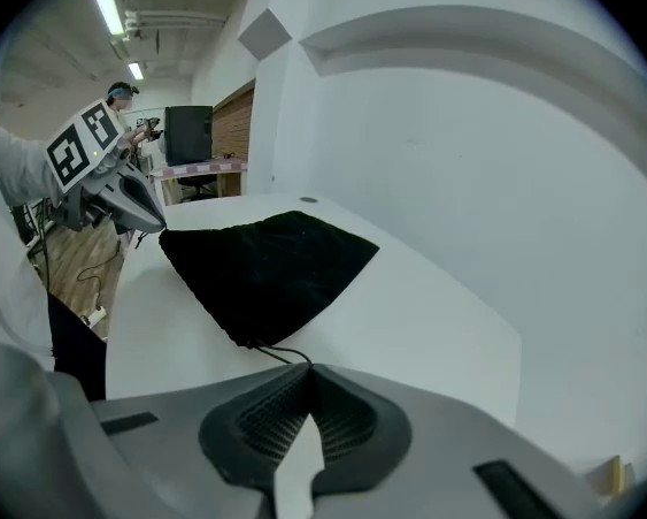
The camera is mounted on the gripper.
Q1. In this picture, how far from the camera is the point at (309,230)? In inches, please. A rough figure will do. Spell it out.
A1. fifteen inches

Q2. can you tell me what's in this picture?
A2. a gripper's view of a white table with a black cloth pouch on it, a second gripper with square black and white markers on the left, and another person in the background.

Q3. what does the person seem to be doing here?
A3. they seem to be using two hand-held grippers to handle a black cloth pouch by its corner and cords.

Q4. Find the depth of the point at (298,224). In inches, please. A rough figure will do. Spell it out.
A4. sixteen inches

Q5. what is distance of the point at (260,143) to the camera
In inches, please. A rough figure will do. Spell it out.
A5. thirty-five inches

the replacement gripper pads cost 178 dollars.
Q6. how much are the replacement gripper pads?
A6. they cost 178 dollars.

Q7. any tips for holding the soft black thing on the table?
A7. pinch the fabric gently at an edge

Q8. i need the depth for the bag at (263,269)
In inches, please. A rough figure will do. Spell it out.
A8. ten inches

